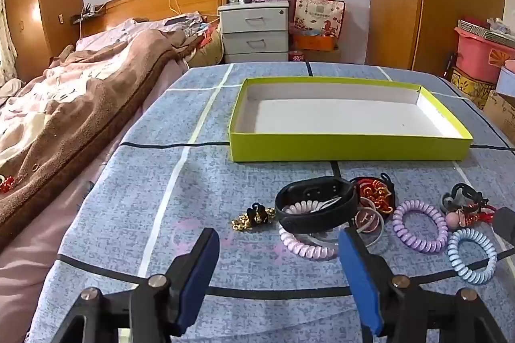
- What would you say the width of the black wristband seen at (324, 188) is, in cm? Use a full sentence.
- The width across the black wristband seen at (324, 188) works out to 6.0 centimetres.
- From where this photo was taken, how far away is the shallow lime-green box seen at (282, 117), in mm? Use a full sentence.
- The shallow lime-green box seen at (282, 117) is at a depth of 308 millimetres.
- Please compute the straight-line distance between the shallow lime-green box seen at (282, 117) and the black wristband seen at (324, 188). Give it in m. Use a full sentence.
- A straight line from the shallow lime-green box seen at (282, 117) to the black wristband seen at (324, 188) would be 0.141 metres long.
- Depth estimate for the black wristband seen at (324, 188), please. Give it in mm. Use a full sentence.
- The black wristband seen at (324, 188) has a depth from the camera of 198 millimetres.
